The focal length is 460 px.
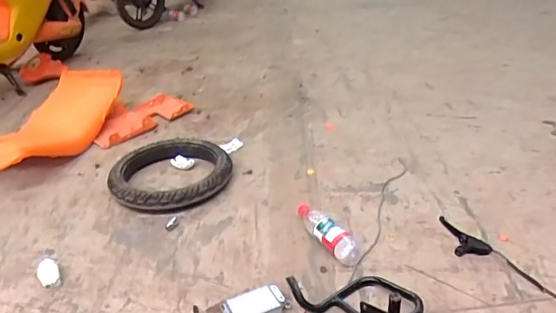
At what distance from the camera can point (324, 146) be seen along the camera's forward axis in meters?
1.508

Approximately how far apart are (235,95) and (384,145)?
25.17 inches

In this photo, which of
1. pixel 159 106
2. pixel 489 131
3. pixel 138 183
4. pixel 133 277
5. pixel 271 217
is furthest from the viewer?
pixel 159 106

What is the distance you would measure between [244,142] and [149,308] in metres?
0.663

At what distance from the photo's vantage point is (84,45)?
251.9 centimetres

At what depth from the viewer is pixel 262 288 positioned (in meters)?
1.008

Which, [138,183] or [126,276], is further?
[138,183]

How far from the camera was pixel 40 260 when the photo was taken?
1121 millimetres

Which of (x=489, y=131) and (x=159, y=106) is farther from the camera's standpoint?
(x=159, y=106)

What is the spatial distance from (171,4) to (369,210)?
75.67 inches

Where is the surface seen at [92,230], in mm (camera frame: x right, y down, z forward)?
(-492, 196, 1220)

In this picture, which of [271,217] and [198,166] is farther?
[198,166]

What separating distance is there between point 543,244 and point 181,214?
2.974 ft

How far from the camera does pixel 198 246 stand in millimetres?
1169

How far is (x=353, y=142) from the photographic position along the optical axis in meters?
1.496

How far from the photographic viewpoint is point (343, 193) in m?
1.331

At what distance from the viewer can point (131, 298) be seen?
1.028 m

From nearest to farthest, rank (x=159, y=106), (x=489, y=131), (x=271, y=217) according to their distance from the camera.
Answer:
1. (x=271, y=217)
2. (x=489, y=131)
3. (x=159, y=106)

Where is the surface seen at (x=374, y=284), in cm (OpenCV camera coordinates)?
(21.3, 28.2, 102.2)

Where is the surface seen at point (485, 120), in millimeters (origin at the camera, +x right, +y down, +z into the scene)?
(707, -123, 1595)

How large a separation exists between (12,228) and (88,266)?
0.289 metres

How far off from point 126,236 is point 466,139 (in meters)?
1.063

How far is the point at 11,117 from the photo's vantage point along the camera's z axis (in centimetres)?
181.3
